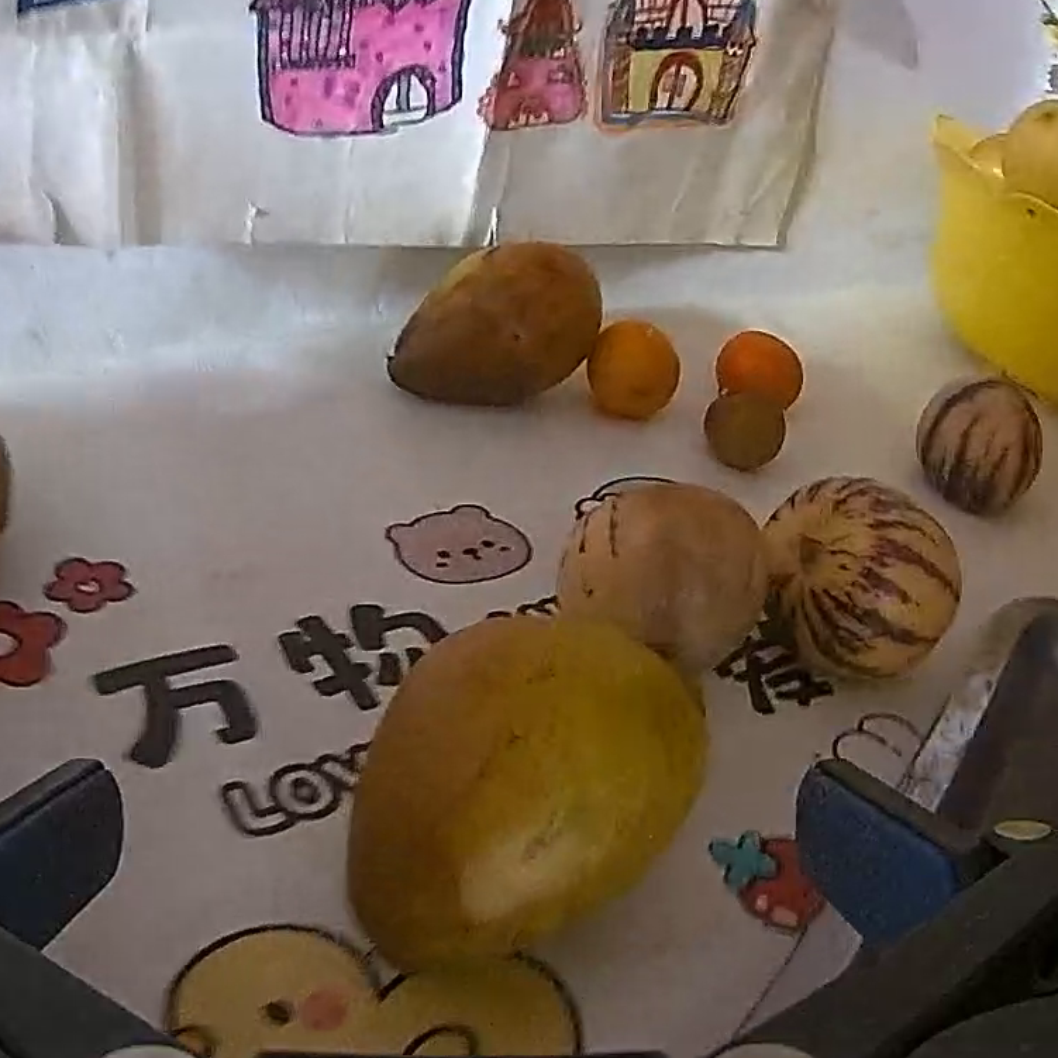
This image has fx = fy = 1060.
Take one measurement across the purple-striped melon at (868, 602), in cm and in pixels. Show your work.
True size ≈ 4.9 cm
Edge pixels: (850, 478), (879, 678)
Size in pixels = √((879 − 850)² + (678 − 478)²) = 202 px
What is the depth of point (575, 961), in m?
0.18
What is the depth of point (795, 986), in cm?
16.8
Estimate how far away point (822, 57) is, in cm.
43.2
